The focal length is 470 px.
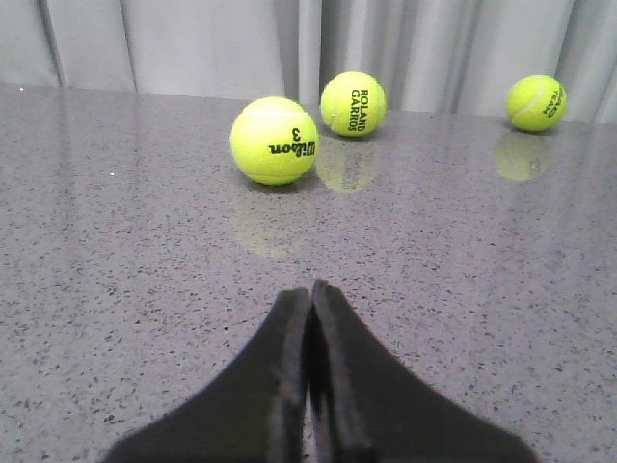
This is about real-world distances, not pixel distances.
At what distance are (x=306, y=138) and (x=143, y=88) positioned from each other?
1.184 feet

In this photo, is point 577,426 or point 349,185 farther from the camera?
point 349,185

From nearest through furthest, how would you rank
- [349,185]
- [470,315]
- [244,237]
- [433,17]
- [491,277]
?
[470,315] < [491,277] < [244,237] < [349,185] < [433,17]

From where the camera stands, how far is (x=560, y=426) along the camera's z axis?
18.4cm

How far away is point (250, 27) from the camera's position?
58.0cm

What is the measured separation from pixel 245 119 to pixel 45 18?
1.301ft

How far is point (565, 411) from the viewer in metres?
0.19

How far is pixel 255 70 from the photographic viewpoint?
60.4 centimetres

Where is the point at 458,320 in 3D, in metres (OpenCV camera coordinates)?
(0.074, 0.054, 0.238)

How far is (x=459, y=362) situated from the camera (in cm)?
21.2

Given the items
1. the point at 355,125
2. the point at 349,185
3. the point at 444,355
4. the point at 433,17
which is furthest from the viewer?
the point at 433,17

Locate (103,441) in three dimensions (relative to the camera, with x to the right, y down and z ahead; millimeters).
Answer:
(-72, 80, 167)

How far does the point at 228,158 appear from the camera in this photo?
425 millimetres

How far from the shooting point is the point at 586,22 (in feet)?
1.88

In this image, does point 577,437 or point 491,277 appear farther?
point 491,277

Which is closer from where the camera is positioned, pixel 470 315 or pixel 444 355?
pixel 444 355

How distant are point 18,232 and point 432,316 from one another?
24.5cm

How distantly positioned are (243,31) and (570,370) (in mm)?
510

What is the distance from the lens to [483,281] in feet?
0.89

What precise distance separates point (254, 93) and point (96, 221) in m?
0.36

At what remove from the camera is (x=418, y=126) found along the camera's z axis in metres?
0.56

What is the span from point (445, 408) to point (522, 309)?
0.690 feet

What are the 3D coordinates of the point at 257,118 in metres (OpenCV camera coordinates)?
(-0.037, -0.067, 0.339)
